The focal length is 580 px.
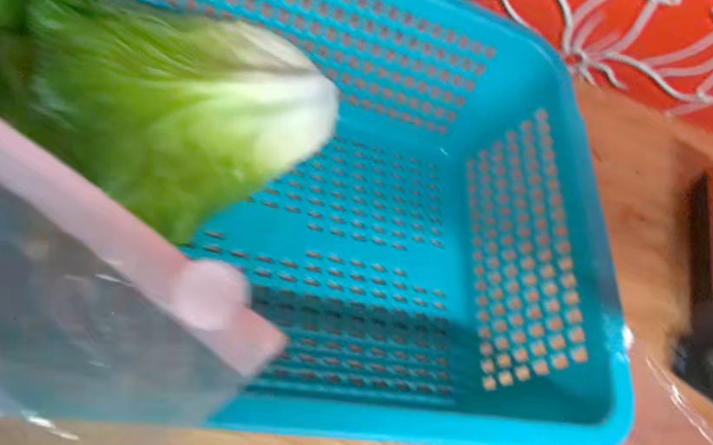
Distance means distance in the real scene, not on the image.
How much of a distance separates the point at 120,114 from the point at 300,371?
0.529ft

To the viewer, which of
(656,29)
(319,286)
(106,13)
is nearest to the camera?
(106,13)

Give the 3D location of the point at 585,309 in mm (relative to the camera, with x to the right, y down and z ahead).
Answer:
(132, 47, 324)

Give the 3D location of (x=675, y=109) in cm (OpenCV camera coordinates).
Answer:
(36.8, -12.1, 64.9)

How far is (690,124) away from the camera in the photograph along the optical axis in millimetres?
634

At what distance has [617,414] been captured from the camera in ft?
0.97

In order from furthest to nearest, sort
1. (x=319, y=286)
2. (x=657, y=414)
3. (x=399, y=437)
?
(x=657, y=414) > (x=319, y=286) > (x=399, y=437)

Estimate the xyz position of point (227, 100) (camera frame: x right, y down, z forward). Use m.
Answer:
(-0.061, -0.054, 0.285)

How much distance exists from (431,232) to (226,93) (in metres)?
0.19

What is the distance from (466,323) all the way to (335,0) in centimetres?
21.3

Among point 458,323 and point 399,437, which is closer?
point 399,437

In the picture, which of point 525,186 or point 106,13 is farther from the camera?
point 525,186

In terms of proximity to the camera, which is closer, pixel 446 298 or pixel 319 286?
pixel 319 286

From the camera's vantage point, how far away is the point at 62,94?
250 millimetres

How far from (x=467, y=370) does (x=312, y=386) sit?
4.30 inches

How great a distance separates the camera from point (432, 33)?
1.226 feet

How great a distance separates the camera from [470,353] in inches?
15.21

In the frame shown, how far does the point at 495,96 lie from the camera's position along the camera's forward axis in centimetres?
41.2

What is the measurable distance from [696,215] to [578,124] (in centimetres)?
27.5

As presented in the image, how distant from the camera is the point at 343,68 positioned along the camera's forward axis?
0.39 m

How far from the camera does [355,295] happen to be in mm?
371

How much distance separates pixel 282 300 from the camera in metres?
0.35
